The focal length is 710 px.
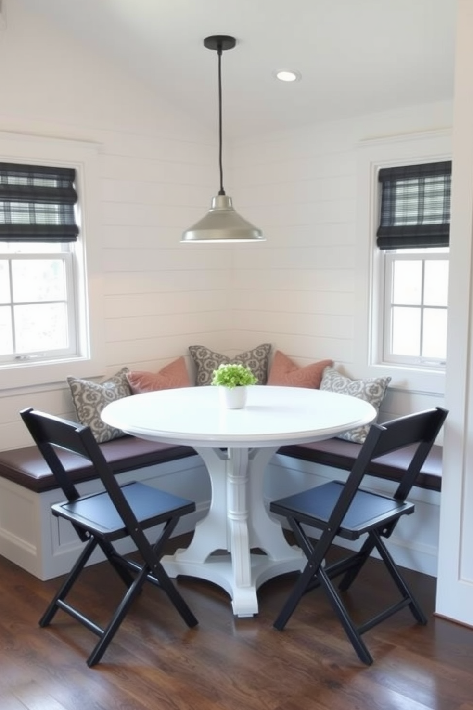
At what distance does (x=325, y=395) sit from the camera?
3672mm

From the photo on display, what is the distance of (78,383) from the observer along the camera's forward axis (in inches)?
157

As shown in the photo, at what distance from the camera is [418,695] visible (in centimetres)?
251

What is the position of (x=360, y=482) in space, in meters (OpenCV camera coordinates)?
(0.46, 0.47, 2.63)

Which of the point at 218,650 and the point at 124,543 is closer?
the point at 218,650

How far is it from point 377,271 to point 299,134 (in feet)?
3.51

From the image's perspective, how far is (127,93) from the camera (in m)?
4.33

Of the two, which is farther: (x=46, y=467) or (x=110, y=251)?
(x=110, y=251)

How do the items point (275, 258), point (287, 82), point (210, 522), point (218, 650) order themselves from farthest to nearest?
point (275, 258) → point (287, 82) → point (210, 522) → point (218, 650)

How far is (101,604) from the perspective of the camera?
3.23 m

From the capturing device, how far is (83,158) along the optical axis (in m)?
4.13

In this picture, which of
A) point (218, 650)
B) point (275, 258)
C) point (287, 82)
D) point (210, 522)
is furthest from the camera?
point (275, 258)

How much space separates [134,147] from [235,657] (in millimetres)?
3041

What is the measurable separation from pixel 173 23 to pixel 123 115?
2.77ft

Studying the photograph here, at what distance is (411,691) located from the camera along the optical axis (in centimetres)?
253

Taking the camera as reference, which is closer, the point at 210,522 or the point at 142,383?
the point at 210,522

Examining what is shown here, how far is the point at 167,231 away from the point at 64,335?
981 millimetres

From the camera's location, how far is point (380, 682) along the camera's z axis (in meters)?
2.59

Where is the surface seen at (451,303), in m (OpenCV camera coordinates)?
(0.89, -0.21, 2.92)

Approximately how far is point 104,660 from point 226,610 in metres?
0.62

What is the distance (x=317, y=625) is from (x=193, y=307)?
2.46 m

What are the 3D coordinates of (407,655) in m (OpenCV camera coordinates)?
(0.67, 1.17, 2.76)

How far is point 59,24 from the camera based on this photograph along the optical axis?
12.8 feet
